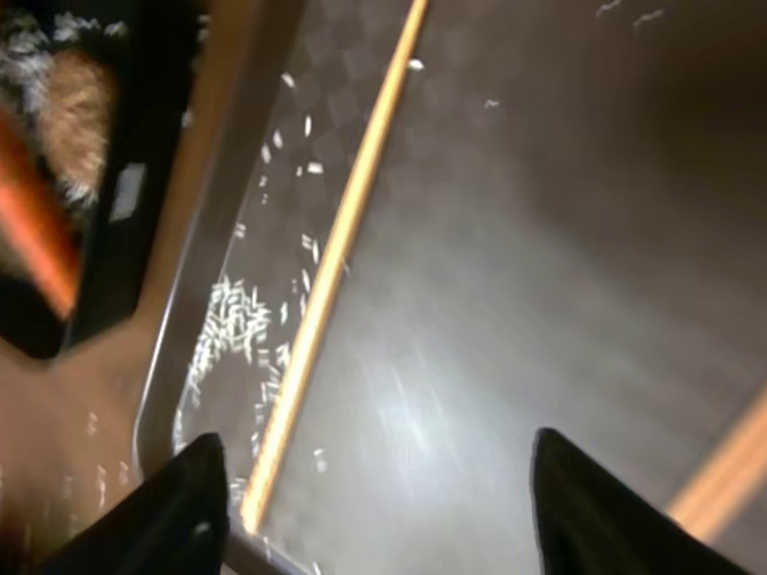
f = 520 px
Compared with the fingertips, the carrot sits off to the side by 0.182 meters to the left.
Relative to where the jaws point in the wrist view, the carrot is 0.012 meters up.
